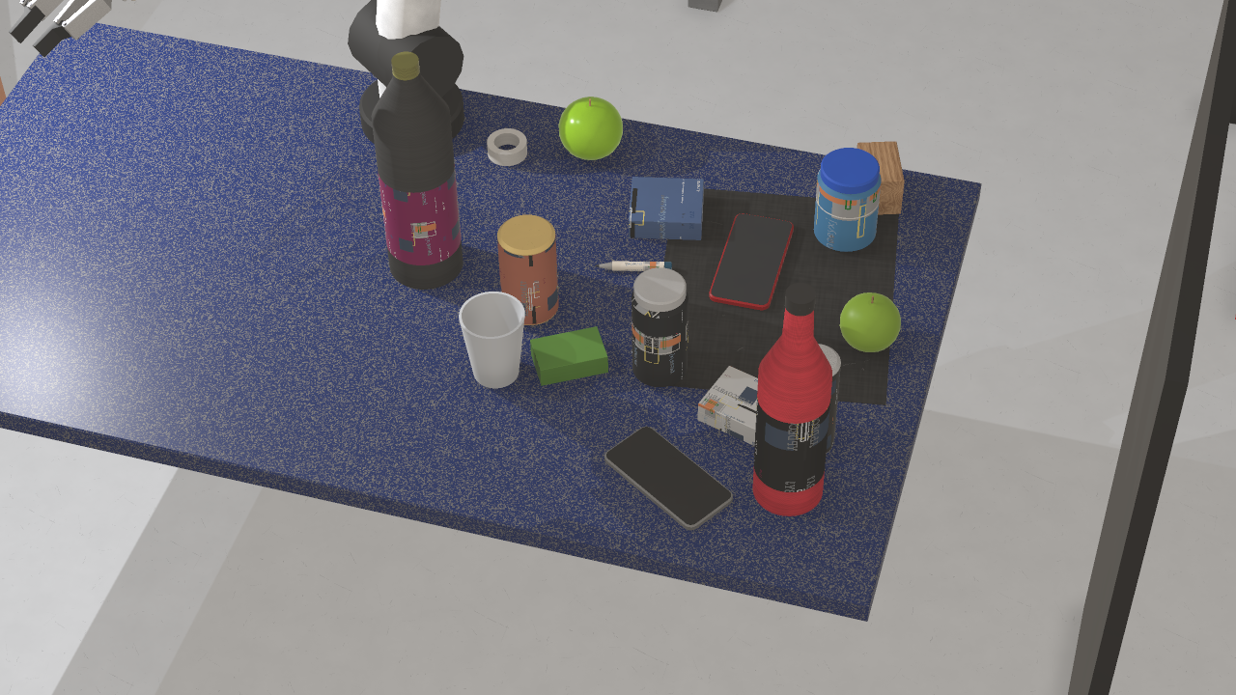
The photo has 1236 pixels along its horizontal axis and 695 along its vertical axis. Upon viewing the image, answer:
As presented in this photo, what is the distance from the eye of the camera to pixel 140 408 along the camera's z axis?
2510mm

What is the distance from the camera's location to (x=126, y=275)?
265.8 centimetres

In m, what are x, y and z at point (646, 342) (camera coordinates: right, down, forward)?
(0.032, -0.006, 2.466)

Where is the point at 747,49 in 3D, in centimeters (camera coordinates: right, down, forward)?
(24.4, -55.9, 418.8)

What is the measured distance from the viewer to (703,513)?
2.386m

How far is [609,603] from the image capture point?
3.304 metres

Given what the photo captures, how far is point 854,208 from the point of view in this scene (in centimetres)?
261.0

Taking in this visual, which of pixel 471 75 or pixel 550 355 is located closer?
pixel 550 355

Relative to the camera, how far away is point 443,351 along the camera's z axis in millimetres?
2565

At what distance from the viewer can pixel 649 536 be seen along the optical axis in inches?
93.52

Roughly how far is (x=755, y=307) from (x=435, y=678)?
2.996ft

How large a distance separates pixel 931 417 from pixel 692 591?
516mm

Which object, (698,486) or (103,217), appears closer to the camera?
(698,486)

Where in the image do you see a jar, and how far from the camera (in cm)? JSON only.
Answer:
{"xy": [847, 200], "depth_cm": 260.1}

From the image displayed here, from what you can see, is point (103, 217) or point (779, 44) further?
point (779, 44)

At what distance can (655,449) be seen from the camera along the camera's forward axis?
2448 millimetres

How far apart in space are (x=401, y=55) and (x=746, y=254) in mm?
492

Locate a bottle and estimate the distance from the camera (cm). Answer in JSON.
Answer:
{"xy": [417, 179], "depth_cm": 250.8}

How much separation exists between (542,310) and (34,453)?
4.200 feet
